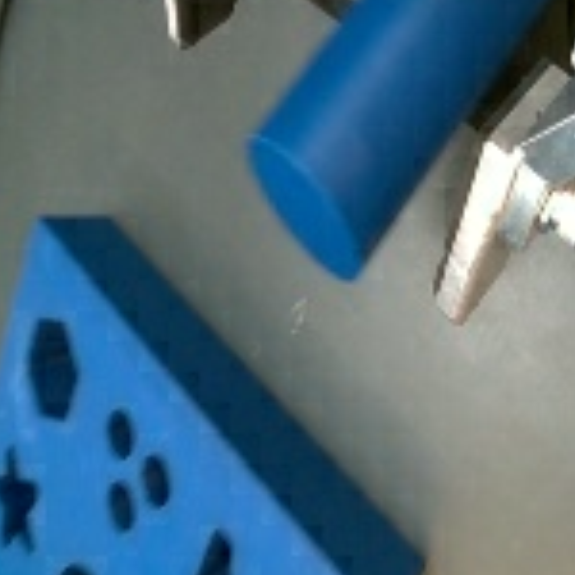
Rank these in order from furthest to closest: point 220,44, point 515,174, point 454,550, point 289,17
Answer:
1. point 220,44
2. point 289,17
3. point 454,550
4. point 515,174

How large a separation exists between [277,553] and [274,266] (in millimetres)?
103

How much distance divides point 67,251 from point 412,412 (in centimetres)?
18.1

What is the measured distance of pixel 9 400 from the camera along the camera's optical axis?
1.098 ft

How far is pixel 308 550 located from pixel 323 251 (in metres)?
0.11

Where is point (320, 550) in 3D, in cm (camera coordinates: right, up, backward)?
(1.2, -7.6, -23.5)

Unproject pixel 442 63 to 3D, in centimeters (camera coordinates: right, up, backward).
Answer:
(3.9, 4.3, -15.0)

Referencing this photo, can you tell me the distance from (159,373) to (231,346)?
5.0 centimetres

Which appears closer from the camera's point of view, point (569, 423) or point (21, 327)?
point (569, 423)

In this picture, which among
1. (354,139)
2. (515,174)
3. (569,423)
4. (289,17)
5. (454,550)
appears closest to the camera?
(515,174)

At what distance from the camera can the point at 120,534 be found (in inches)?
11.47

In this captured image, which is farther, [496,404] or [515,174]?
[496,404]

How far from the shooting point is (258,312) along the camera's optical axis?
303mm

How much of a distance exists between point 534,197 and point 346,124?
0.05m

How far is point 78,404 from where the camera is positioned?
30.3 cm

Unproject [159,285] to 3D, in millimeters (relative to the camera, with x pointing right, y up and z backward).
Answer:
(-70, 1, -326)

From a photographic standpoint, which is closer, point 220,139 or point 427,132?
point 427,132

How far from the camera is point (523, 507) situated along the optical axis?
0.789 feet

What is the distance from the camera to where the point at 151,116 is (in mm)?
335

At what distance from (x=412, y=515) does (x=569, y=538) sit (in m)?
0.06

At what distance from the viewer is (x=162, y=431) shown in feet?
0.90

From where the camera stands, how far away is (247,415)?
27.7 cm

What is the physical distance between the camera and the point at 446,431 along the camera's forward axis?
0.26 meters
